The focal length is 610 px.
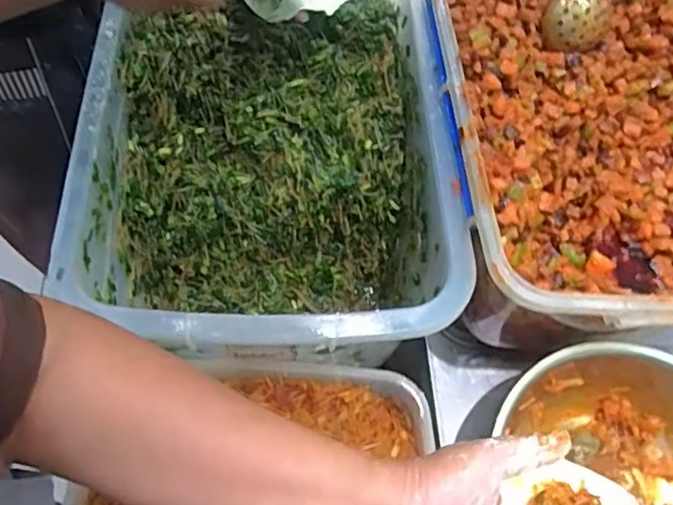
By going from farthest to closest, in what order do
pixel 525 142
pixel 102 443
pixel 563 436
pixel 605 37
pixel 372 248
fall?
pixel 372 248
pixel 605 37
pixel 525 142
pixel 563 436
pixel 102 443

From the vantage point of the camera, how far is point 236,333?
1.454 feet

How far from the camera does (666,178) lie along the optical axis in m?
0.552

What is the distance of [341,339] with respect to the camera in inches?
17.63

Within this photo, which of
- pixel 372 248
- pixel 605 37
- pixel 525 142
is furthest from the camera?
pixel 372 248

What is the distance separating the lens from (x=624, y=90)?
0.565 m

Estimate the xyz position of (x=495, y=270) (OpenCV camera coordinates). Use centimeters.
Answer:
(11.1, 1.2, 44.5)

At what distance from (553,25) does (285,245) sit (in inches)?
13.07

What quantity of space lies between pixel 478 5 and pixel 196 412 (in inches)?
16.92

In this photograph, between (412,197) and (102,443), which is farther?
(412,197)

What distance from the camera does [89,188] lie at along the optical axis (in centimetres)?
49.6

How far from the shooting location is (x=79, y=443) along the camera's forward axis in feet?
1.027

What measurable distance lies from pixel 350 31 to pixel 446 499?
520 mm

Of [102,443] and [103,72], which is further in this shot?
[103,72]

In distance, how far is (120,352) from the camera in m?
0.334

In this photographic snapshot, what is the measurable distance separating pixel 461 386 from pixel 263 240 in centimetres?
24.5

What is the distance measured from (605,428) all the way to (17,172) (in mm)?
724

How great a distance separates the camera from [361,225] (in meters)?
0.656

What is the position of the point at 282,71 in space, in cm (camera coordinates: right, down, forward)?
(-6.1, -19.9, 65.9)

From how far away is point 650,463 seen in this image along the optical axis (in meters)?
0.571

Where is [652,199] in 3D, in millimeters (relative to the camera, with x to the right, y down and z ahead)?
(269, -47, 548)

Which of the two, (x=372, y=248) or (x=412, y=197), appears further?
(x=372, y=248)

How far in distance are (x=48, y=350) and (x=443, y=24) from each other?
17.02 inches
